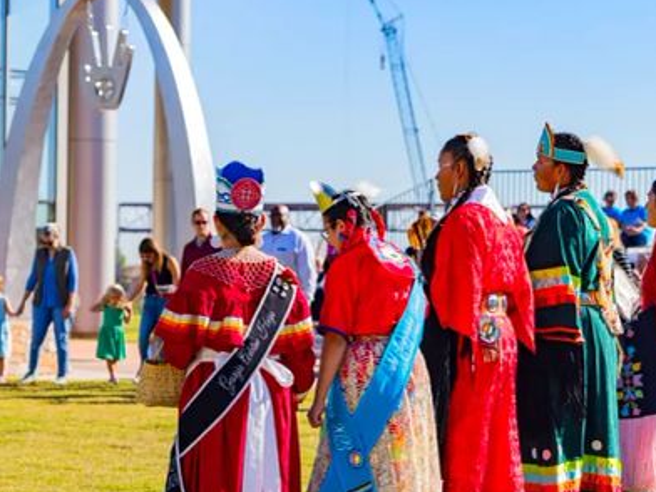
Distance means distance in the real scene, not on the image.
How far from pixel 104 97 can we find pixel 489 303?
49.8 feet

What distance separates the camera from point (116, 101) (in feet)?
74.1

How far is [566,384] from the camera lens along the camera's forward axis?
8.38m

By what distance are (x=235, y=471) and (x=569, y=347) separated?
1.88 metres

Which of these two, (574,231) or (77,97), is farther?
(77,97)

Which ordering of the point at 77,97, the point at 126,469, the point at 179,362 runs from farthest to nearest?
the point at 77,97, the point at 126,469, the point at 179,362

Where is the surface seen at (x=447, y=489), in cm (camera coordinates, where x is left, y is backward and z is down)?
(-54, -806, 111)

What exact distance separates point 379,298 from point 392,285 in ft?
0.29

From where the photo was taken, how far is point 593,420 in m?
8.49

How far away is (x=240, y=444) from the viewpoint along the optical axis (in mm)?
7428

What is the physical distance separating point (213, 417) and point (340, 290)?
0.82m

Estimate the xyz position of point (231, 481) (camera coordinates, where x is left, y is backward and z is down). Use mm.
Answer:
(402, -7399, 982)

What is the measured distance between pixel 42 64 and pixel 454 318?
15628 mm

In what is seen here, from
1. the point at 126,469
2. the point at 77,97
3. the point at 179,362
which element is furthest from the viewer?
the point at 77,97

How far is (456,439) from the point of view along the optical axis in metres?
8.09

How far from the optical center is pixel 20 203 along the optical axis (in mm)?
22484

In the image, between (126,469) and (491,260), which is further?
(126,469)

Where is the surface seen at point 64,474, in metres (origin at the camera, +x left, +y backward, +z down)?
(1.73, -11.60, 1.50)

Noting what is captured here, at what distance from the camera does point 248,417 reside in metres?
7.46

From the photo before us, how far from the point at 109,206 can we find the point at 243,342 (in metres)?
22.2

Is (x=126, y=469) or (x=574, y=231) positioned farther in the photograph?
(x=126, y=469)

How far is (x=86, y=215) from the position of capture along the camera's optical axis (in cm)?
2925

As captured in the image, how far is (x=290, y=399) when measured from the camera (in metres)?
7.68
